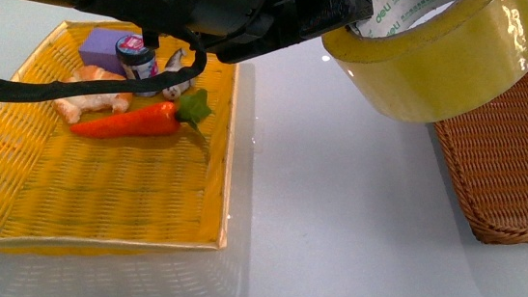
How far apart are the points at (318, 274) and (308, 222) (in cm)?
6.1
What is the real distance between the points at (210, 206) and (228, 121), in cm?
11.6
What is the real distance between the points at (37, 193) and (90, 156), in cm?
7.6
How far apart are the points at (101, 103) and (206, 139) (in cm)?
16.6
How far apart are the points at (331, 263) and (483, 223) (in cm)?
17.0
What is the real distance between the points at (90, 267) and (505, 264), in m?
0.469
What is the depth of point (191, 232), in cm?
42.6
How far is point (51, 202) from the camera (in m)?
0.462
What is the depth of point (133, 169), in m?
0.512
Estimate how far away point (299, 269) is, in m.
0.434
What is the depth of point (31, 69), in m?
0.528
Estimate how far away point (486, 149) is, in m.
0.506
